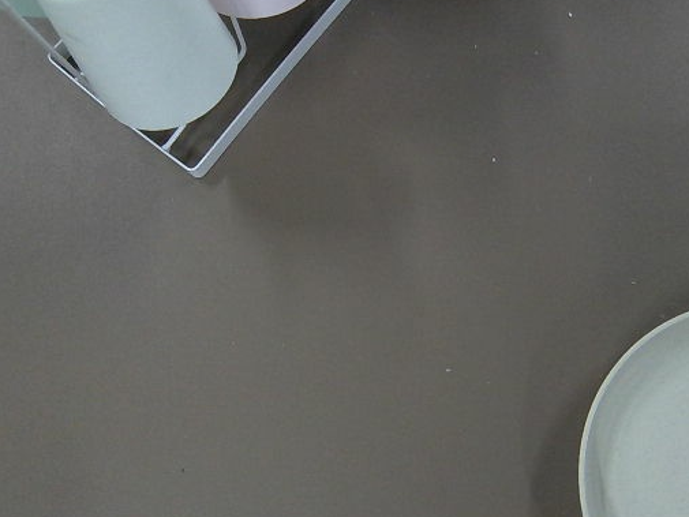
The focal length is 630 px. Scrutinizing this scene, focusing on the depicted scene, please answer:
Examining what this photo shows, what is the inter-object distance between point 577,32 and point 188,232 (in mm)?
281

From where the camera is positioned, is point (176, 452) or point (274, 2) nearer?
point (274, 2)

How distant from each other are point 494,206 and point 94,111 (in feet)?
0.88

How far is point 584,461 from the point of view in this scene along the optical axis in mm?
337

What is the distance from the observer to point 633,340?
1.206 feet

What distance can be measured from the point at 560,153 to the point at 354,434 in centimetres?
21.4

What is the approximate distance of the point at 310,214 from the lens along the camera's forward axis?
1.318ft

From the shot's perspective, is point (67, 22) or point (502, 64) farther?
point (502, 64)

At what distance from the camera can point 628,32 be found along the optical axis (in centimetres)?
40.5

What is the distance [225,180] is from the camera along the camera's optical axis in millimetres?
412

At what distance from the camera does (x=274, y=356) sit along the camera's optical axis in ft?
1.27

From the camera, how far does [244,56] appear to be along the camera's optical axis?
42.6cm

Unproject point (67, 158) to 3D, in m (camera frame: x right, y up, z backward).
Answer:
(-0.181, 0.065, -0.426)

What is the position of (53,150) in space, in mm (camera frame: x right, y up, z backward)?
(-191, 71, -428)

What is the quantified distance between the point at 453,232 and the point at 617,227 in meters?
0.10

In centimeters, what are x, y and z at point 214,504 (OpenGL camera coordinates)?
(-7.6, -14.4, -37.2)

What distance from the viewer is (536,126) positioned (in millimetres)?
399

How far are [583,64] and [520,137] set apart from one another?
63mm

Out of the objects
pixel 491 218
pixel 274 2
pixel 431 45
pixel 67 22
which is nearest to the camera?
pixel 67 22

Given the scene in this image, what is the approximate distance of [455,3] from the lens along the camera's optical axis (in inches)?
16.57

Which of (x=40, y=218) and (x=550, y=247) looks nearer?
(x=550, y=247)

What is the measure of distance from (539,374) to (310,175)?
18.7cm

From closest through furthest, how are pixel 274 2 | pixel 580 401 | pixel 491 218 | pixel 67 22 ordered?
pixel 67 22 → pixel 274 2 → pixel 580 401 → pixel 491 218
